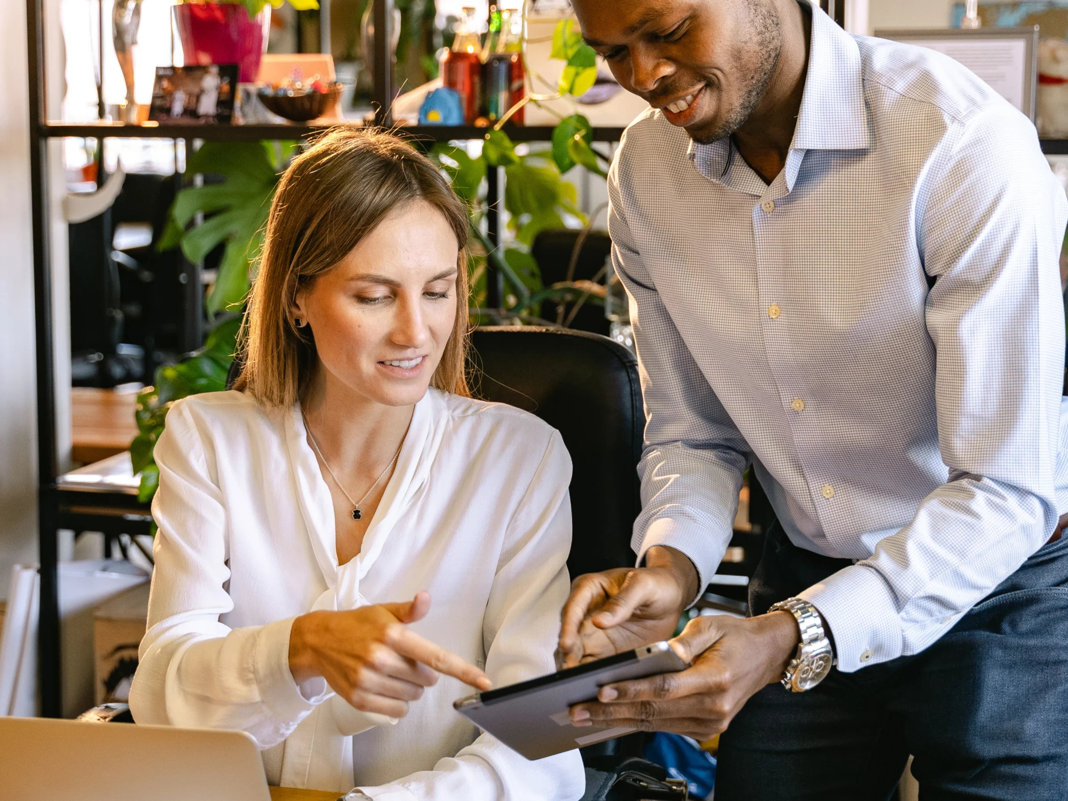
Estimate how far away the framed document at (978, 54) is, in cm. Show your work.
Edges: (874, 32), (1038, 33)
Actual size ~ 28.8 cm
Size in pixels = sqrt((1038 - 874)**2 + (33 - 32)**2) = 164 px
Focal length ~ 1200 px
Depth = focal length * actual size / size in pixels = 1200 * 28.8 / 164 = 210.7 cm
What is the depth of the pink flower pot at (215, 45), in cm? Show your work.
Edges: (173, 10), (270, 10)
Actual size ~ 20.4 cm
Size in pixels = 270 - 173 = 97 px
Depth = focal length * actual size / size in pixels = 1200 * 20.4 / 97 = 252.4 cm
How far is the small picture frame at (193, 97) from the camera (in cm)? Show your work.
Edges: (152, 94), (235, 94)
Actual size ~ 17.3 cm
Size in pixels = 235 - 152 = 83 px
Depth = focal length * actual size / size in pixels = 1200 * 17.3 / 83 = 250.1 cm
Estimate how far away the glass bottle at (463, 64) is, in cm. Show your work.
Edges: (468, 5), (466, 124)
Actual size ~ 23.8 cm
Size in pixels = sqrt((468 - 466)**2 + (124 - 5)**2) = 119 px
Depth = focal length * actual size / size in pixels = 1200 * 23.8 / 119 = 240.0 cm
